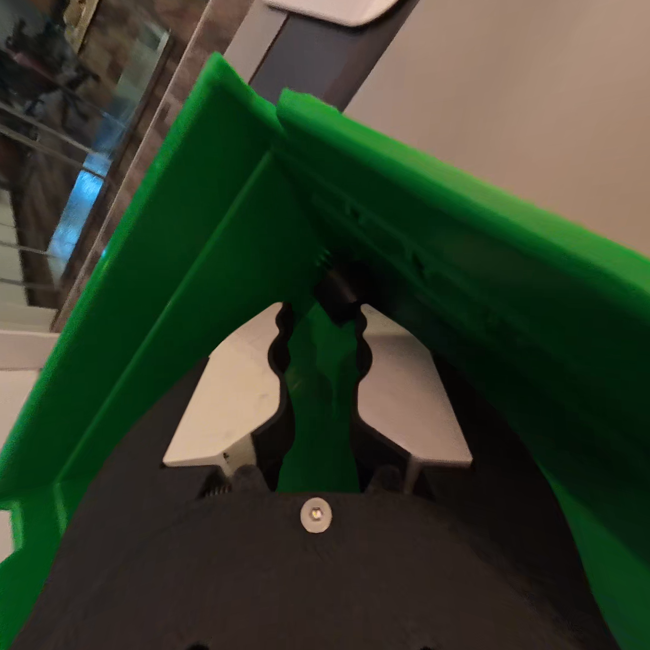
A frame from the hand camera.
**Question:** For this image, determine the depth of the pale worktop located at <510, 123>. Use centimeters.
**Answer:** From the viewpoint of this photo, the pale worktop located at <510, 123> is 12.9cm away.

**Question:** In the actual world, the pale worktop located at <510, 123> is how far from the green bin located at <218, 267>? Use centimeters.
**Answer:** A straight line from the pale worktop located at <510, 123> to the green bin located at <218, 267> would be 15.0cm long.

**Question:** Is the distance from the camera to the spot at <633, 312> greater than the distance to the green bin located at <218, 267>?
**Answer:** no

